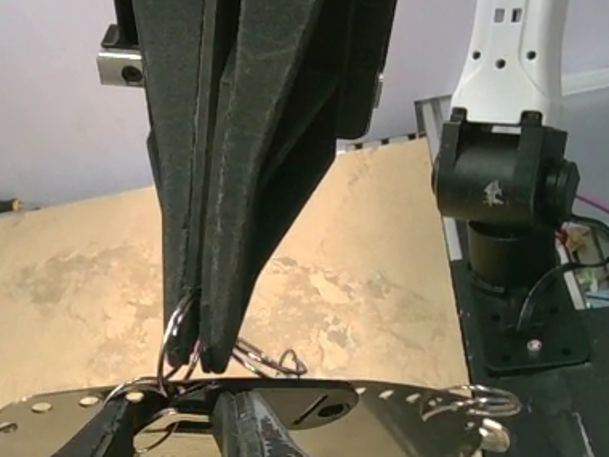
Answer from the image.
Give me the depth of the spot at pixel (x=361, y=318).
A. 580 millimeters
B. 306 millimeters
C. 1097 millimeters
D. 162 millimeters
A.
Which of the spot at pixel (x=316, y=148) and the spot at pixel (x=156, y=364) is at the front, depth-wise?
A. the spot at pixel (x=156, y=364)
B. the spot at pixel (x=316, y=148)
B.
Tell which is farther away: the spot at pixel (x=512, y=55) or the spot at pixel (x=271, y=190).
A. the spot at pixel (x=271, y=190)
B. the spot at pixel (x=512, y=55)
B.
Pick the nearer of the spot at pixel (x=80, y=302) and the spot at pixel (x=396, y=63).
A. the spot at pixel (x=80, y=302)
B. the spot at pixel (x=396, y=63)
A.
